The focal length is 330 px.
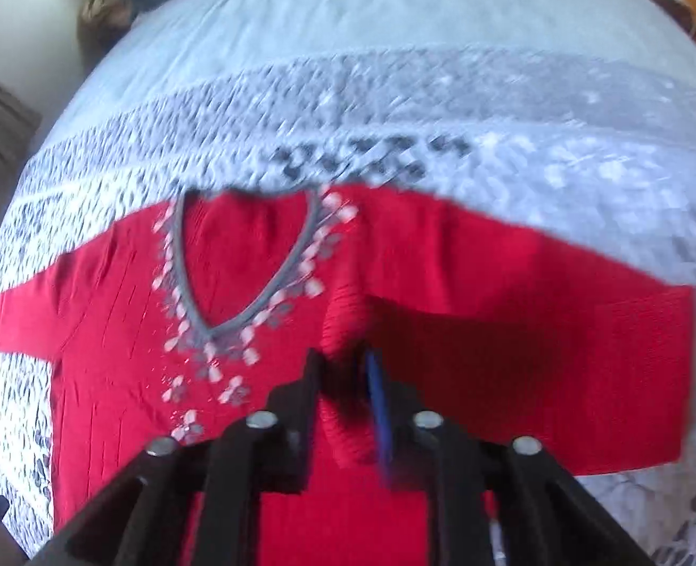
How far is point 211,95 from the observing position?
0.381 meters

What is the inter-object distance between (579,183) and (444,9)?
0.361 m

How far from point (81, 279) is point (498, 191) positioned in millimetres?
453

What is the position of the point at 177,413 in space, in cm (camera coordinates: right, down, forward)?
(-13.7, 10.5, 22.2)

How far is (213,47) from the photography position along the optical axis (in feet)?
1.454

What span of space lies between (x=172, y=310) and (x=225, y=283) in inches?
2.36

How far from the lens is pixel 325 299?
241 millimetres

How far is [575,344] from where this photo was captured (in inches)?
7.07

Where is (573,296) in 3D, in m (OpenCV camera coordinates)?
(0.158, 0.010, 0.190)

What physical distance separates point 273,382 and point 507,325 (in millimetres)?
164

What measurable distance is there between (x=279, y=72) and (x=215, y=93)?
9.9 cm

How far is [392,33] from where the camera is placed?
1.142 feet

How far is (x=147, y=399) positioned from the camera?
9.02 inches

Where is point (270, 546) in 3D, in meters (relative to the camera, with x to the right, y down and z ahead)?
(-0.053, 0.186, 0.170)

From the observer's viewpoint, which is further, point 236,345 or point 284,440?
point 236,345

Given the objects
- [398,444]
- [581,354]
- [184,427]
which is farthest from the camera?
[184,427]

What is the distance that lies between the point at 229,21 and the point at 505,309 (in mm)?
707

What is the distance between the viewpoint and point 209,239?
0.931 feet

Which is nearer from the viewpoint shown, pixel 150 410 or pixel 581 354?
pixel 581 354

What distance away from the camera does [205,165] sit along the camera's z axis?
327 millimetres

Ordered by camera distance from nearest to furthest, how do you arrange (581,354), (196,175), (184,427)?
1. (581,354)
2. (184,427)
3. (196,175)

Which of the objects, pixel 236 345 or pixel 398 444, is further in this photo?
pixel 236 345

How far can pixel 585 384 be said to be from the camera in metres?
0.168
